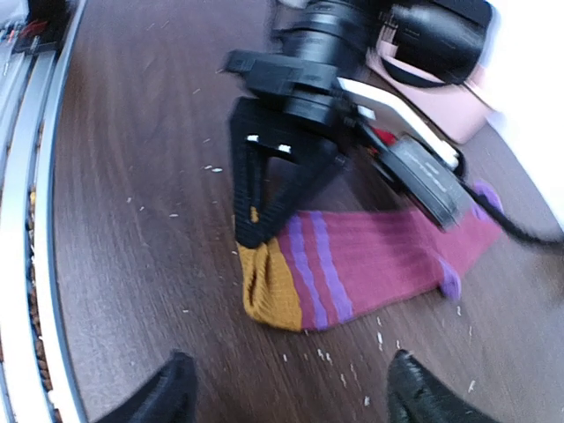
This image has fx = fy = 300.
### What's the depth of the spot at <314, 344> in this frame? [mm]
approx. 170 millimetres

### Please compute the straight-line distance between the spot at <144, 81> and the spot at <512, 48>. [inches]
approx. 26.2 inches

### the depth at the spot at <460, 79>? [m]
approx. 0.159 metres

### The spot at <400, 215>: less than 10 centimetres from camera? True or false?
false

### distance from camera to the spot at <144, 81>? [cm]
approx. 25.3 centimetres

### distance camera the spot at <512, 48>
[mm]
approx. 432 millimetres

